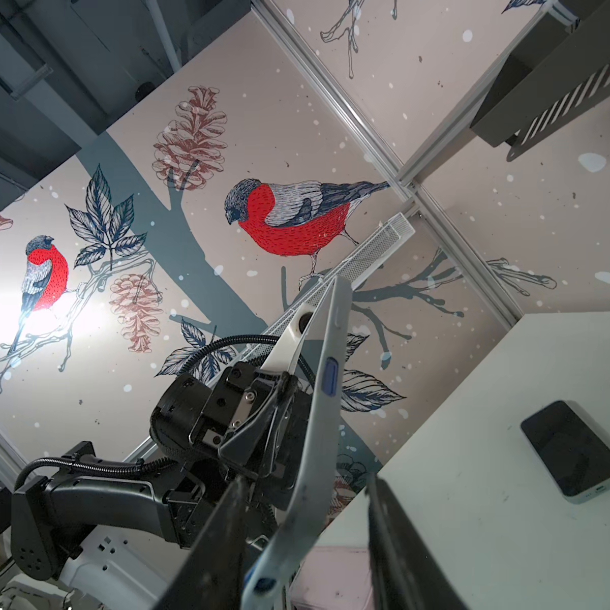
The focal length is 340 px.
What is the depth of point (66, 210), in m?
0.760
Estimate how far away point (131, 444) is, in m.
0.750
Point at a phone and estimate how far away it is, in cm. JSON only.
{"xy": [585, 466], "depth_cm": 40.9}
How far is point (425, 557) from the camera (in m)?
0.068
